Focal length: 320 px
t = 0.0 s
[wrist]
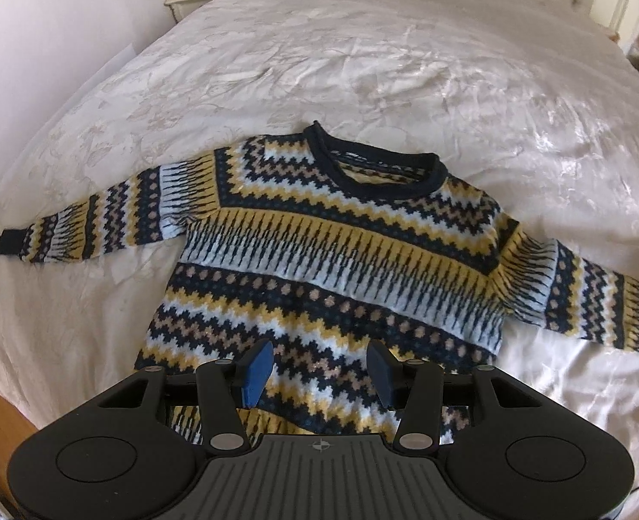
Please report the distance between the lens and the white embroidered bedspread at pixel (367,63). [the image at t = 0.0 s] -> Around 52.0 cm.
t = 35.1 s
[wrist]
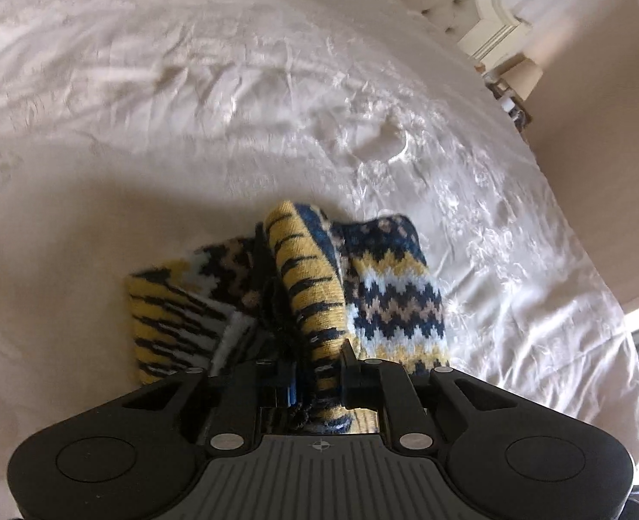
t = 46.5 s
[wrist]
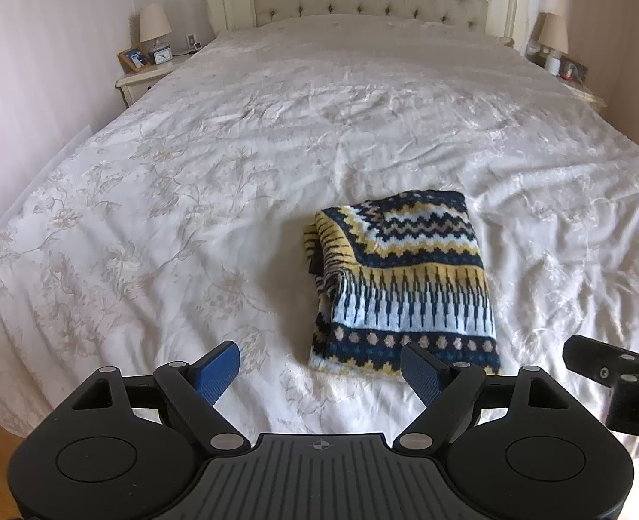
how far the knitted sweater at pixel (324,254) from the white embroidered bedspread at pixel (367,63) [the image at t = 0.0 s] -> Around 41.4 cm.
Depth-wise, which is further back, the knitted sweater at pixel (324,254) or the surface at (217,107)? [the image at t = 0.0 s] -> The surface at (217,107).
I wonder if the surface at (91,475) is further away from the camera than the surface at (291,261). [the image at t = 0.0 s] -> Nope.
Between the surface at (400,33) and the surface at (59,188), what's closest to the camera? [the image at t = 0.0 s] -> The surface at (59,188).
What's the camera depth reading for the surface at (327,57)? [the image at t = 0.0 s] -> Around 53.6 cm.
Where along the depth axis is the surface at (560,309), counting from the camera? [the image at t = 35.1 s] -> Around 49.1 cm.
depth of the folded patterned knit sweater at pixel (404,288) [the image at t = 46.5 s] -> Around 29.3 cm.
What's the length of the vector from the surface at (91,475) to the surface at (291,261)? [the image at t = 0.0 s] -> Around 31.0 cm.
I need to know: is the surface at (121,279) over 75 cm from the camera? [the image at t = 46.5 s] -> Nope.
